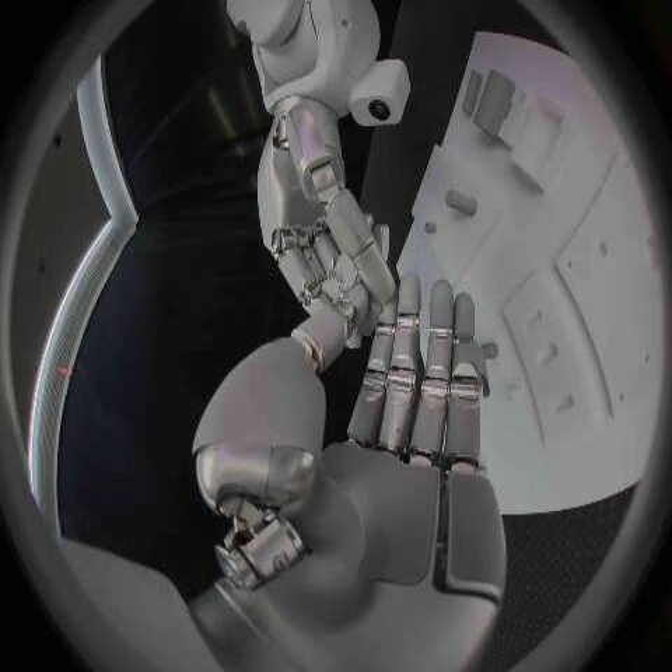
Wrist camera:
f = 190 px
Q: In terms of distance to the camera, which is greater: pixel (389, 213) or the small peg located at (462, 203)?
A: Pixel (389, 213)
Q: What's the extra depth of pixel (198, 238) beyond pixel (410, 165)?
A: 64.0 centimetres
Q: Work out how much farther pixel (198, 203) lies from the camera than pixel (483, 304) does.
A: 83.2 centimetres
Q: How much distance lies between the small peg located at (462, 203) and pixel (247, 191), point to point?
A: 135.5 centimetres
